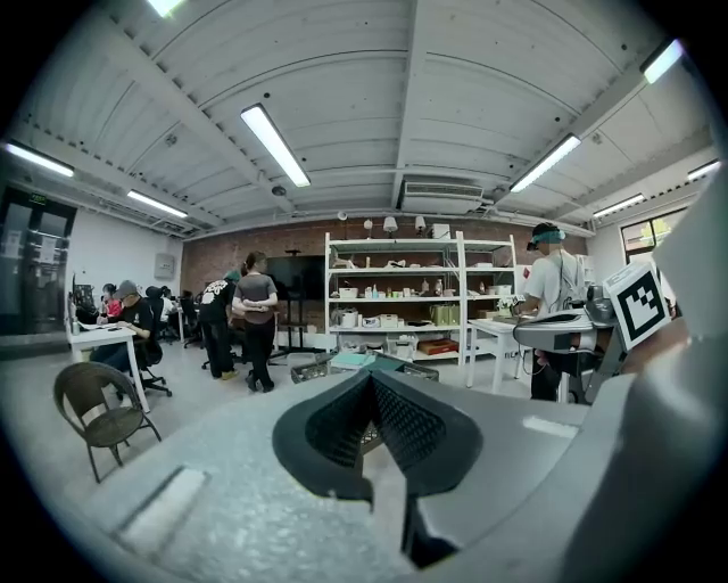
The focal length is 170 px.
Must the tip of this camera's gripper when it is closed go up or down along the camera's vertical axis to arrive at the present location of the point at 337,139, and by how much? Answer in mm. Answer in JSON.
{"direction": "up", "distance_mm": 1789}

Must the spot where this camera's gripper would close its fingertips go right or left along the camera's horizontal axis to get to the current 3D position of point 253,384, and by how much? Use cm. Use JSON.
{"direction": "left", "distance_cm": 127.3}

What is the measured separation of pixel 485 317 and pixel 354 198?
10.248ft

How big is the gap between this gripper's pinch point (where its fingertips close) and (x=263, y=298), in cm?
192.2

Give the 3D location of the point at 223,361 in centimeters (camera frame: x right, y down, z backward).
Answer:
(-178.0, 93.4, -168.3)

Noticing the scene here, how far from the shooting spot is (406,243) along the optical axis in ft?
8.08

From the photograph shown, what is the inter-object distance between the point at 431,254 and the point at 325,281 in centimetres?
191.7

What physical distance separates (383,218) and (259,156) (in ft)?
7.38

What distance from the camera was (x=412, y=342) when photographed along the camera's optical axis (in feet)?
7.13

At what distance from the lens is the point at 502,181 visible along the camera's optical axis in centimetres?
191.7

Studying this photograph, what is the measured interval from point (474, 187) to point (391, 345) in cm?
268.9

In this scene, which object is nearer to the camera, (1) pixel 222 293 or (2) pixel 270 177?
(1) pixel 222 293

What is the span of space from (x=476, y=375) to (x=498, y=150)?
2.96 m

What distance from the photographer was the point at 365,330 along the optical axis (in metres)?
2.36

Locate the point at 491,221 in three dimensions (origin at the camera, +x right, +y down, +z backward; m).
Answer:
(2.583, -1.345, -2.968)

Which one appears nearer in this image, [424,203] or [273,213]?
[424,203]

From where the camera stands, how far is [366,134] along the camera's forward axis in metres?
1.59

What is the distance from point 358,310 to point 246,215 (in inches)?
130.96

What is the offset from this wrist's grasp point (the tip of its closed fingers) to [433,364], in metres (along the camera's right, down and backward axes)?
(1.007, 1.127, -2.257)

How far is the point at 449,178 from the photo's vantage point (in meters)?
2.32

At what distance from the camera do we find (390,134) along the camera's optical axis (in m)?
1.59

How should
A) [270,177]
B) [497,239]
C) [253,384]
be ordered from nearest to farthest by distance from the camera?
[253,384] < [270,177] < [497,239]

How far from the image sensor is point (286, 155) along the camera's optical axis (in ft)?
4.67

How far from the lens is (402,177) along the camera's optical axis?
7.067 ft

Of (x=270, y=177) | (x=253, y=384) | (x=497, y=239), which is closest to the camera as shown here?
(x=253, y=384)

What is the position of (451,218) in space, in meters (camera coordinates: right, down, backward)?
(1.570, -1.277, -2.895)
